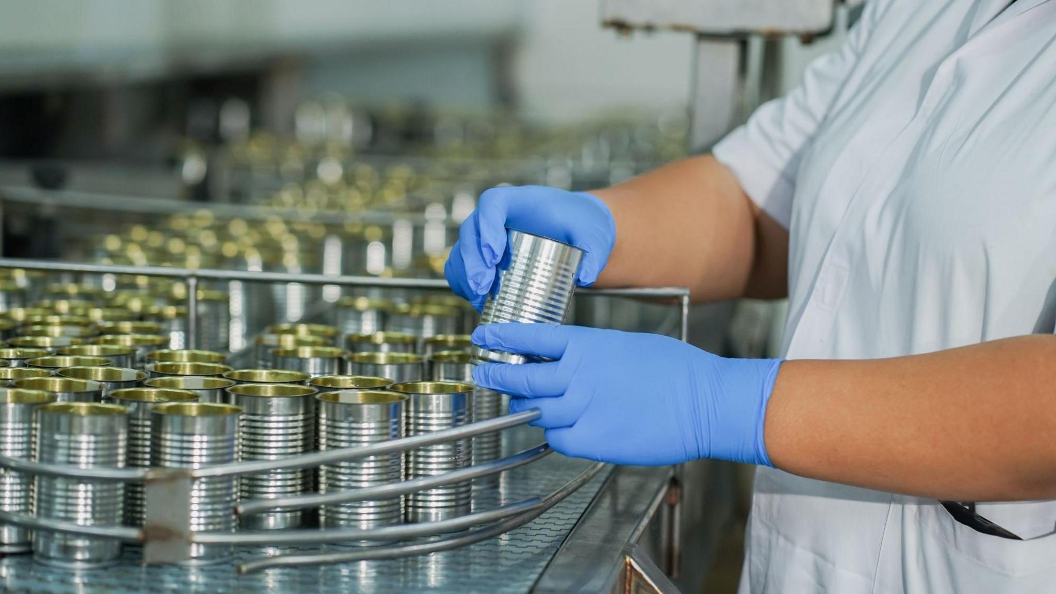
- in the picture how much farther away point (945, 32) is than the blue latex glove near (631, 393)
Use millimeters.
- About 245 mm.
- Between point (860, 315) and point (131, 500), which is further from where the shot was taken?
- Point (860, 315).
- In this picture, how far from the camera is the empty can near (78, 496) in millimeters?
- About 1030 mm.
